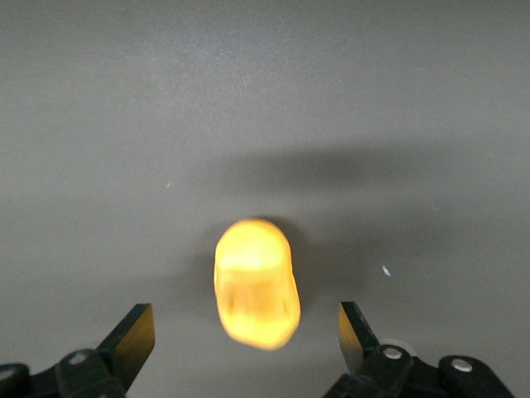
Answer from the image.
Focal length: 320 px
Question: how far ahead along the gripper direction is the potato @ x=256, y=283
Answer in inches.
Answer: 1.7

